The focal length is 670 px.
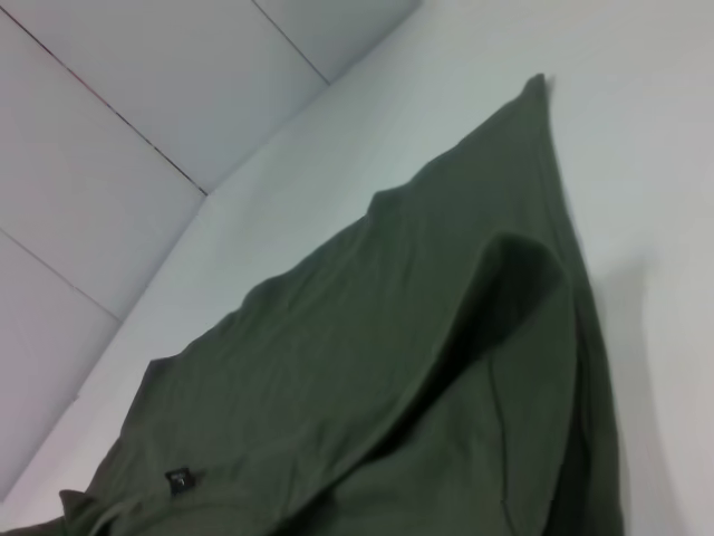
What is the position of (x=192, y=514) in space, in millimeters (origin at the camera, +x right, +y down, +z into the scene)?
(-110, 157, 441)

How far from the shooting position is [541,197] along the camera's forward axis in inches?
16.64

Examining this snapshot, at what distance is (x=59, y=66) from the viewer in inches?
54.54

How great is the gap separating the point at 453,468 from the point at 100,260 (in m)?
1.09

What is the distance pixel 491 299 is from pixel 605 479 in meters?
0.12

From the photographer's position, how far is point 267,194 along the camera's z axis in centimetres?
104.2

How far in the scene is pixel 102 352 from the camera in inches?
45.50

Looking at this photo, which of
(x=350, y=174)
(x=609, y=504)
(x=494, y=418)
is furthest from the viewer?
(x=350, y=174)

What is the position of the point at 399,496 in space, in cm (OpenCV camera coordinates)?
(1.6, 10.0, 30.1)

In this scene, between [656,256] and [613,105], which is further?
[613,105]

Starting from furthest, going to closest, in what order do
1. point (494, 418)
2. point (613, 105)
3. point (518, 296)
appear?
point (613, 105) > point (518, 296) > point (494, 418)

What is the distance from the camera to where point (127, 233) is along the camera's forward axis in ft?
4.33

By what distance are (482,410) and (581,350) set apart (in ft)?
0.17

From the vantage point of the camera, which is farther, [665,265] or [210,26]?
[210,26]

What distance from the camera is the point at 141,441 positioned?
0.62 metres

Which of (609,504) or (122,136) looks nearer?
(609,504)

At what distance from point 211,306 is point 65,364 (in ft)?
1.39

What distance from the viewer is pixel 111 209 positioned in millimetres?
1318

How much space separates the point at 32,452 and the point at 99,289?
1.057 feet

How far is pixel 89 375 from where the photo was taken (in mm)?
1090

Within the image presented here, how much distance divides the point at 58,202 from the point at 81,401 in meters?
0.42

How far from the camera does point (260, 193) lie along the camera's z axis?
42.53 inches

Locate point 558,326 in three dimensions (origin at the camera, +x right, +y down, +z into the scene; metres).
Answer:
(0.091, 0.026, 0.315)
